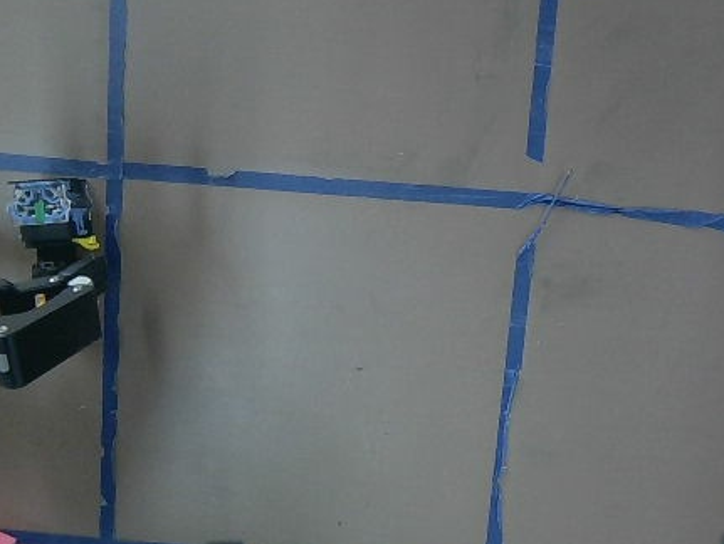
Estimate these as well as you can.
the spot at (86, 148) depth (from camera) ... 46.9 centimetres
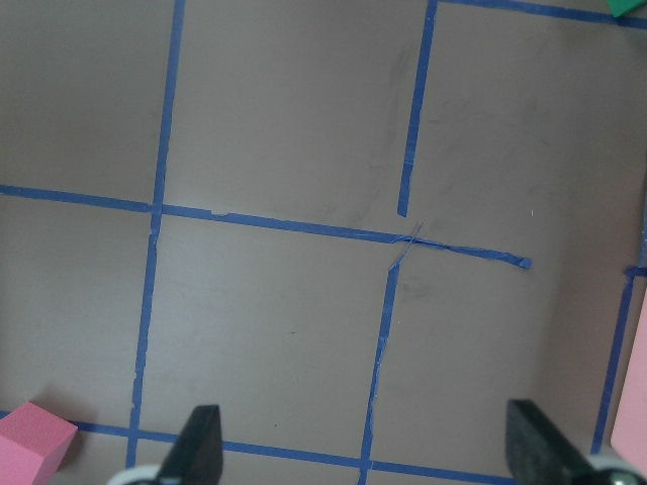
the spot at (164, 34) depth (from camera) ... 45.5 centimetres
